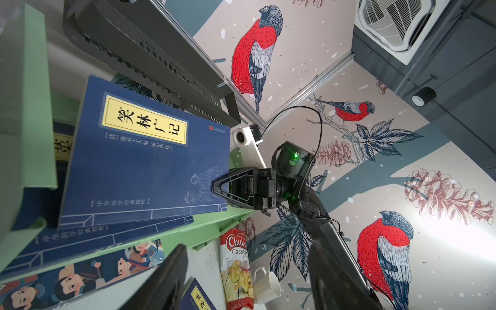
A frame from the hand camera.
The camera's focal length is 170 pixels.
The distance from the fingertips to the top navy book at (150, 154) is 15.5 cm.
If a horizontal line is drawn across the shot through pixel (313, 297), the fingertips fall above it.
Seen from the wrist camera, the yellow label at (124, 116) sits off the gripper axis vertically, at 3.6 cm up.
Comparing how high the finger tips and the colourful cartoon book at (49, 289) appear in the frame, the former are higher.
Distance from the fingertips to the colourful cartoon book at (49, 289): 28.0 cm.
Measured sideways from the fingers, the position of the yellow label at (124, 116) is 12.4 cm left.
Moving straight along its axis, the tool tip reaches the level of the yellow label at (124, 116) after 11.6 cm.
